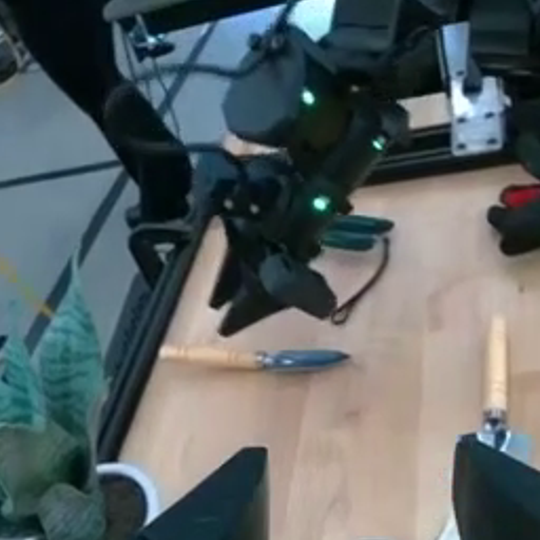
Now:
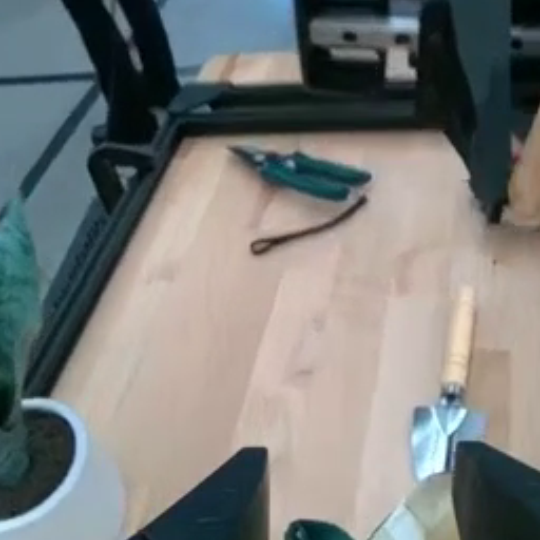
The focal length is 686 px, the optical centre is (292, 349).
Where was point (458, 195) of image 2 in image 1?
[479, 229]
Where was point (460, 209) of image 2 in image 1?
[483, 243]
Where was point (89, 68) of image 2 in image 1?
[113, 157]
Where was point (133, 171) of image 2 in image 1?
[171, 246]
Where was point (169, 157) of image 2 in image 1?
[203, 229]
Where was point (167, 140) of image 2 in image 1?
[200, 213]
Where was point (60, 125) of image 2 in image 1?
[94, 213]
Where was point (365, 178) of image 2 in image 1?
[388, 226]
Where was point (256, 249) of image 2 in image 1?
hidden
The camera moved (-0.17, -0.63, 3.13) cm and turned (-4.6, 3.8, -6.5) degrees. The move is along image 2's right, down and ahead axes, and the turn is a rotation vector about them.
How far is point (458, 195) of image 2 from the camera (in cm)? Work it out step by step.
Match in image 1: (479, 229)
Lens distortion: small
Corrected for the turn = (479, 229) rotated by (4.6, -3.8, 6.5) degrees = (449, 193)
Shift in x = 449 - 458 = -9 px, too small to triangulate
Depth by eye: about 61.9 cm
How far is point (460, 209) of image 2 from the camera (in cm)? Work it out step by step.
Match in image 1: (483, 243)
Lens distortion: small
Corrected for the turn = (483, 243) rotated by (4.6, -3.8, 6.5) degrees = (451, 208)
Shift in x = 451 - 460 = -9 px, too small to triangulate
Depth by eye: about 60.6 cm
